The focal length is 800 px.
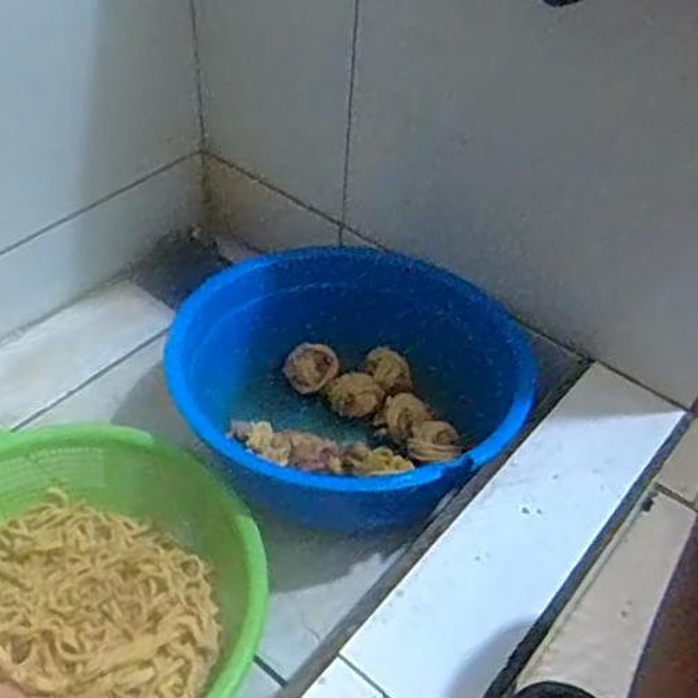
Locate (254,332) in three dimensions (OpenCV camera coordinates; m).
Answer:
(-0.098, -0.017, 0.834)

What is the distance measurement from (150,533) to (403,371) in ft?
0.978

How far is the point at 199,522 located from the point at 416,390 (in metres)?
0.270

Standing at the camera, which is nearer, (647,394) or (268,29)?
(647,394)

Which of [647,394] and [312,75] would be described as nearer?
[647,394]

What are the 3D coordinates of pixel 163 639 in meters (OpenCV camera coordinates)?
(-0.132, 0.206, 0.566)

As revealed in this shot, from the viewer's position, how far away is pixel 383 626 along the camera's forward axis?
1.799ft

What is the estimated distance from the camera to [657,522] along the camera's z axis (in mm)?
883

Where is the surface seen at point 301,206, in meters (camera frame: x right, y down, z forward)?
(-0.054, -0.162, 0.908)

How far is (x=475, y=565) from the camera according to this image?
589mm

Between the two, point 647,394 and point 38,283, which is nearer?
point 647,394

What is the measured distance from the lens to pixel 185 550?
2.189 feet

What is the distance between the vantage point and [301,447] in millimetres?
742

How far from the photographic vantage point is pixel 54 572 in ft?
2.018

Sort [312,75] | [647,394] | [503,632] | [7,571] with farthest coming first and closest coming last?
[312,75], [647,394], [7,571], [503,632]

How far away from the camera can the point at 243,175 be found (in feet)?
3.073

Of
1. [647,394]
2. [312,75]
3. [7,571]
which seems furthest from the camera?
[312,75]

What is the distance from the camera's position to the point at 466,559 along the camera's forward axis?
23.24 inches

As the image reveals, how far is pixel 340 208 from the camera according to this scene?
34.32 inches

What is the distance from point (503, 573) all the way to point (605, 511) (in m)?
0.104

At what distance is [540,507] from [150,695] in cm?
31.7

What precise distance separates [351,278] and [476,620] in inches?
15.05

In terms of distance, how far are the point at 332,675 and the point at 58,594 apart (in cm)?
21.0
